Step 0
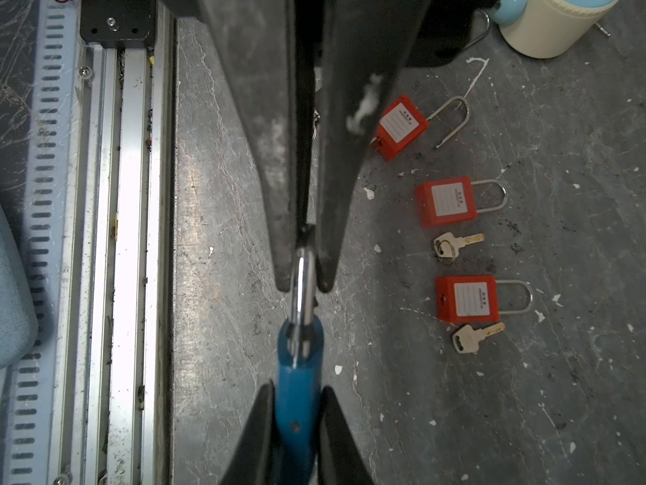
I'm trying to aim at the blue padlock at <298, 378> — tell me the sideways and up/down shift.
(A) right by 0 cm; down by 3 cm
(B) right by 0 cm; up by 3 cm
(B)

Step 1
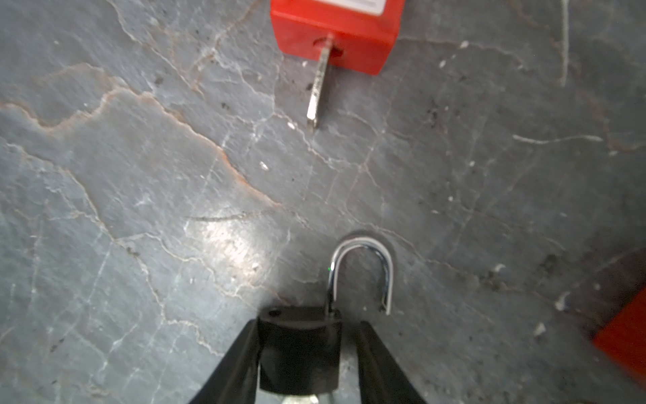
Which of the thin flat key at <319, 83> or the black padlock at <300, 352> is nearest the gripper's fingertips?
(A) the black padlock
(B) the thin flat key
(A)

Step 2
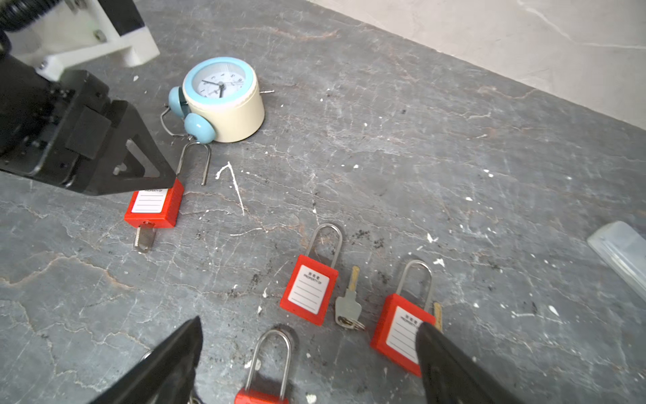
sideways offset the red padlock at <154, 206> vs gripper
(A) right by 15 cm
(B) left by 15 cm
(B)

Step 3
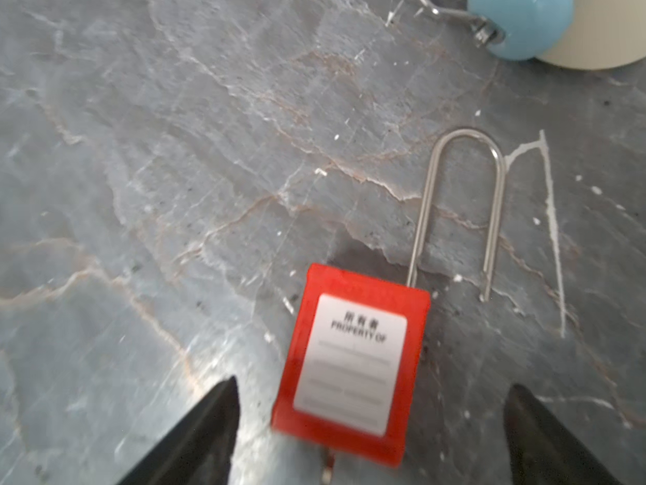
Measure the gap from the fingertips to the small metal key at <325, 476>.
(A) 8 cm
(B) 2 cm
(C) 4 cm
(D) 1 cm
(C)

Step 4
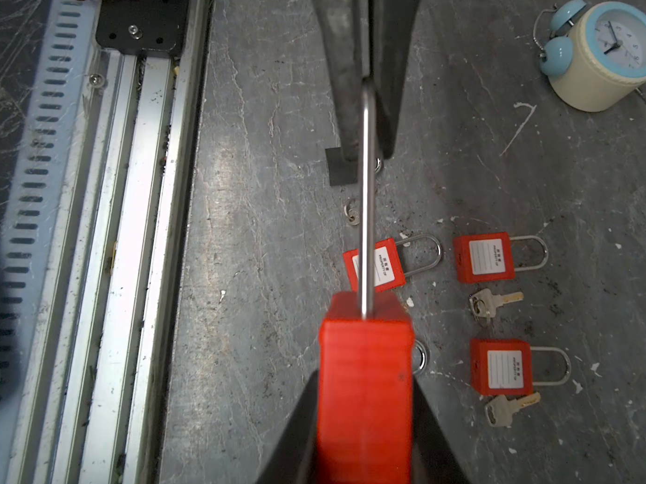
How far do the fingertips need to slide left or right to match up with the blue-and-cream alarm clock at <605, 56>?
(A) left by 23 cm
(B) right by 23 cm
(B)

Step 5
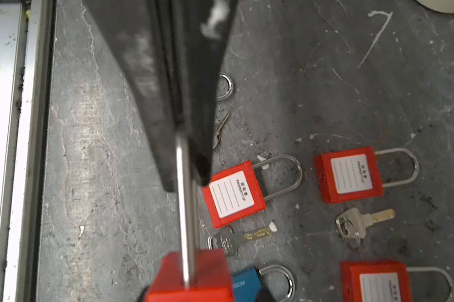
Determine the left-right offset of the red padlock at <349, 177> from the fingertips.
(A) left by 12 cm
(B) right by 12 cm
(B)

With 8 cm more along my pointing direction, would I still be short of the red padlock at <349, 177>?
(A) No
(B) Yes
(B)

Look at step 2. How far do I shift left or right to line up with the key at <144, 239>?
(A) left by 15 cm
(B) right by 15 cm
(A)

